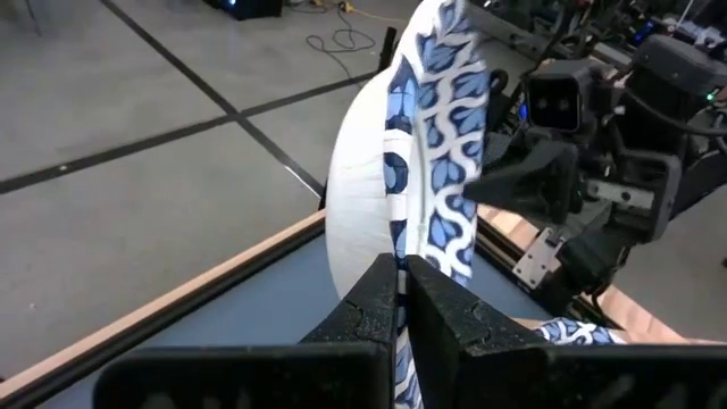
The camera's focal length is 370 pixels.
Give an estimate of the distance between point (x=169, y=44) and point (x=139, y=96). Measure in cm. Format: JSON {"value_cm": 75}
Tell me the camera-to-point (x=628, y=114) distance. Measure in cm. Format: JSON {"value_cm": 29}
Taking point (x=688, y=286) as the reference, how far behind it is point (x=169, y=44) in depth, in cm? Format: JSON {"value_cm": 48}
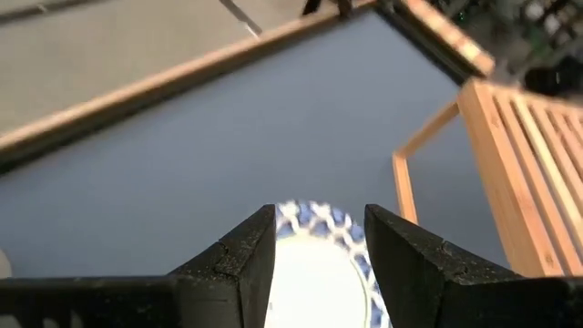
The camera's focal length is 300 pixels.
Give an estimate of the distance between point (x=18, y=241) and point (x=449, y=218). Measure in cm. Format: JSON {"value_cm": 53}
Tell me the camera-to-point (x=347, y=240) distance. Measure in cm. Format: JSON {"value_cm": 32}
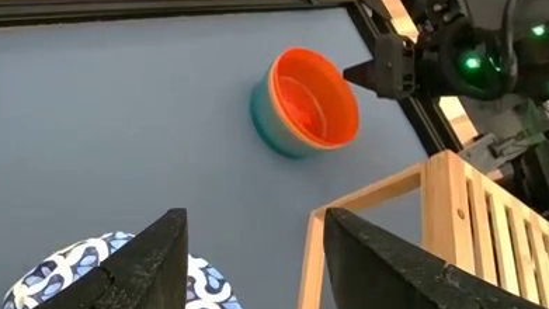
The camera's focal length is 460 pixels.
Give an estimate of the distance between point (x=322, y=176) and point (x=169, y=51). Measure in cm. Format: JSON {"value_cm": 23}
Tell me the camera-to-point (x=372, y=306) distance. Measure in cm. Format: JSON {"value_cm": 8}
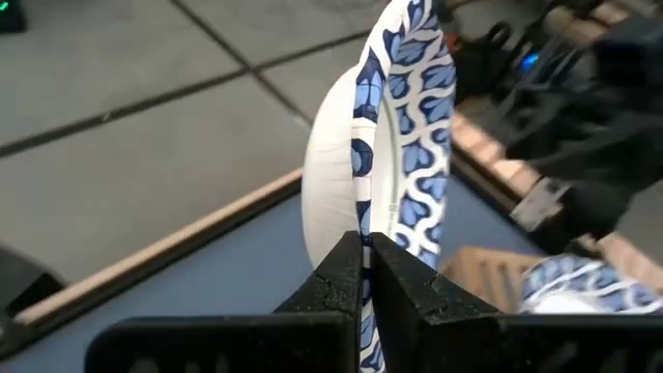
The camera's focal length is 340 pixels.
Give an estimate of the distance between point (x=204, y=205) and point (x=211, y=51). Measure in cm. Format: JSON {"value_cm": 136}
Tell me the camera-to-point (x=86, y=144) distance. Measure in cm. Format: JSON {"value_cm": 164}
